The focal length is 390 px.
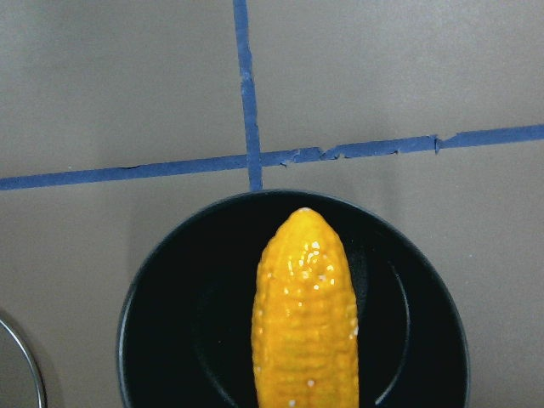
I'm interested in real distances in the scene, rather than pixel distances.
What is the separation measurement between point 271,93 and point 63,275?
21.5 centimetres

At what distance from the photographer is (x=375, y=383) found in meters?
0.270

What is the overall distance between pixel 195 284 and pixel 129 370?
80 millimetres

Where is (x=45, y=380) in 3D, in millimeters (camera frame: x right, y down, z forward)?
(-180, 141, 310)

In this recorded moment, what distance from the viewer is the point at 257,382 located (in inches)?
7.08

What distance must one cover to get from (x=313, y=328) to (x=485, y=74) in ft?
0.692

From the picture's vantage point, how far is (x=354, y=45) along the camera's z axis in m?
0.277

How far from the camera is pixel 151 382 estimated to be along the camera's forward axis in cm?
22.9

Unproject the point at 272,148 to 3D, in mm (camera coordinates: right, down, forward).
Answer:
(0, -40, 285)

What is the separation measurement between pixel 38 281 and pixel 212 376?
158 millimetres

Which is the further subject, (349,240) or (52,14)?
(52,14)

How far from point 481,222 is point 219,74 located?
212mm

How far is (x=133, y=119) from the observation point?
302 mm

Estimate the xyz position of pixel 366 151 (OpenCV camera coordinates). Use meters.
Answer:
(0.066, -0.036, 0.275)

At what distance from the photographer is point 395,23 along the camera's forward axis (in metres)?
0.273

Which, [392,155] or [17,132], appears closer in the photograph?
[392,155]

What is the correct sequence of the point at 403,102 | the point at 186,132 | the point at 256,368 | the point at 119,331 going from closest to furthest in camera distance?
the point at 256,368, the point at 119,331, the point at 403,102, the point at 186,132

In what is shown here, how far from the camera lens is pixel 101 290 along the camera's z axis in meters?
0.304

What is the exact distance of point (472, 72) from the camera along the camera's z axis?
26.5 centimetres

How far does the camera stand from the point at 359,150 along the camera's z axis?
276 millimetres

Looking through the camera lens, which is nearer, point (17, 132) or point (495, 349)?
point (495, 349)

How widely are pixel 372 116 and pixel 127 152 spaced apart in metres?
0.185

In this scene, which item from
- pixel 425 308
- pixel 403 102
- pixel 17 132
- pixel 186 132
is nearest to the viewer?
pixel 425 308
